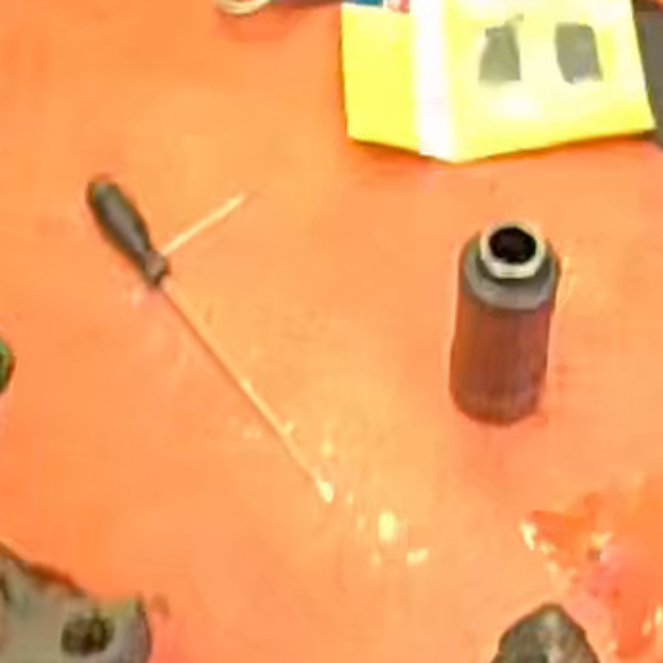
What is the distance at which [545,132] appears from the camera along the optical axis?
955 mm

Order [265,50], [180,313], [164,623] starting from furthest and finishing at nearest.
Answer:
[265,50]
[180,313]
[164,623]

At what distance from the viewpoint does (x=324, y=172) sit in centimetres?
93.4

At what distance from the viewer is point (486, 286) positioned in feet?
2.40

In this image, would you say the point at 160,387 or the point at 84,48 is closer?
the point at 160,387

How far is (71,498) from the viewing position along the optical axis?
0.82 metres

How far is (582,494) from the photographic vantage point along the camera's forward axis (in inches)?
32.35

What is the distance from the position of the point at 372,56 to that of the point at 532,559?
0.36 metres

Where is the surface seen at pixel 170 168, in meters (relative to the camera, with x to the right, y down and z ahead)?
(-0.101, -0.103, 0.929)

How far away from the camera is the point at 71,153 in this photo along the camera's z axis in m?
0.94

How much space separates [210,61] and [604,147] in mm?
267

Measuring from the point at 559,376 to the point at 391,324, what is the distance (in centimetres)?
10.4

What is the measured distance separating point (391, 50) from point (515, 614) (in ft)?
1.27

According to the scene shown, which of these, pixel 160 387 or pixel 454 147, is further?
pixel 454 147

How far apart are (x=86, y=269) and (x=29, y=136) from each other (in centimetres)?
11.7

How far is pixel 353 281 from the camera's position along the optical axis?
895mm

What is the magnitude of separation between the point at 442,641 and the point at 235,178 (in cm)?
31.8

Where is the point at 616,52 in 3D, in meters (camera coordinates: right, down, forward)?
(0.192, -0.188, 0.979)

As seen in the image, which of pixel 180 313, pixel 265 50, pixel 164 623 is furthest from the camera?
pixel 265 50

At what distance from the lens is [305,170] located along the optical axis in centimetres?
93.5

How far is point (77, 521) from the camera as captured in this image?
2.680 feet

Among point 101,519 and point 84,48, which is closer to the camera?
point 101,519

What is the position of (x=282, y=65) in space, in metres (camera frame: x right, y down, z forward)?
(-0.032, -0.177, 0.974)
